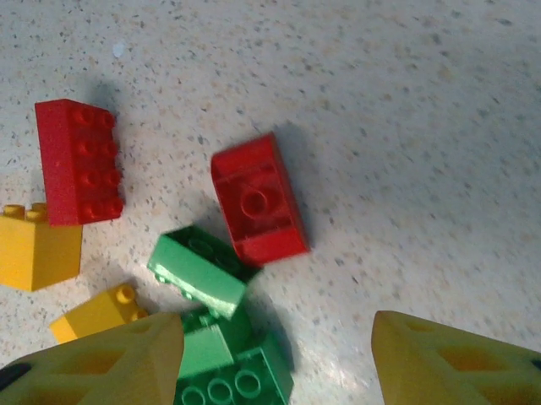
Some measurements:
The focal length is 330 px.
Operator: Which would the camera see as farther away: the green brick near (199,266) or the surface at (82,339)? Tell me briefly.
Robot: The green brick near (199,266) is deeper.
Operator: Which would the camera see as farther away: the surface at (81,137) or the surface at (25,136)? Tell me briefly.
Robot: The surface at (25,136) is deeper.
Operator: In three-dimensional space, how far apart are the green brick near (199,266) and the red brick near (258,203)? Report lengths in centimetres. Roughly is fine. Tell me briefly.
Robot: It's about 4 cm.
